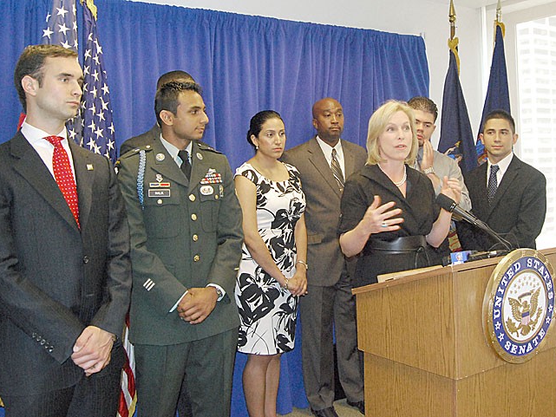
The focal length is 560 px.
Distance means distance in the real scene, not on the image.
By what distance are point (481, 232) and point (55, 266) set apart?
263 cm

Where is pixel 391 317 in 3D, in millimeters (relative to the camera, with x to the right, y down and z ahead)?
(443, 426, 2184)

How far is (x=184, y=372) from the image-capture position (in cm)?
244

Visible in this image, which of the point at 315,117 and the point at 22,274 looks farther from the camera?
the point at 315,117

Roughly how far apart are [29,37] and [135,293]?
158 centimetres

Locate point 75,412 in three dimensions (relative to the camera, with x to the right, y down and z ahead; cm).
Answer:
(-72, 73, 200)

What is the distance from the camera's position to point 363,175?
2.61m

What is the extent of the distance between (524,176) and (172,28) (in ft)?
7.58

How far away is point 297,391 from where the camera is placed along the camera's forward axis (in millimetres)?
3798

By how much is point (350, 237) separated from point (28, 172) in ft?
4.22

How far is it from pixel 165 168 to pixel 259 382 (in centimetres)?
131

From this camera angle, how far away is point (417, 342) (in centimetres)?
207

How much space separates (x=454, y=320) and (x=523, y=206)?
5.46 feet

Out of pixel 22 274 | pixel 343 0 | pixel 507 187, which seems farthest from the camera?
pixel 343 0

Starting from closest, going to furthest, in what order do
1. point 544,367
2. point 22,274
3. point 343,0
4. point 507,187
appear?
point 22,274 → point 544,367 → point 507,187 → point 343,0

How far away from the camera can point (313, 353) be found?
3.45 m

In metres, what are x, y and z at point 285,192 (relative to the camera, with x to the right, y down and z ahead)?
(0.04, -0.09, 3.13)

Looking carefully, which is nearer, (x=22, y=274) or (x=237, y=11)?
(x=22, y=274)

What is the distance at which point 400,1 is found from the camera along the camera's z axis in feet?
14.8

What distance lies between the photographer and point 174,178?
2441 mm

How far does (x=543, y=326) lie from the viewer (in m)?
2.13

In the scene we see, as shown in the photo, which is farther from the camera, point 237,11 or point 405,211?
point 237,11

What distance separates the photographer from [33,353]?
1863 mm
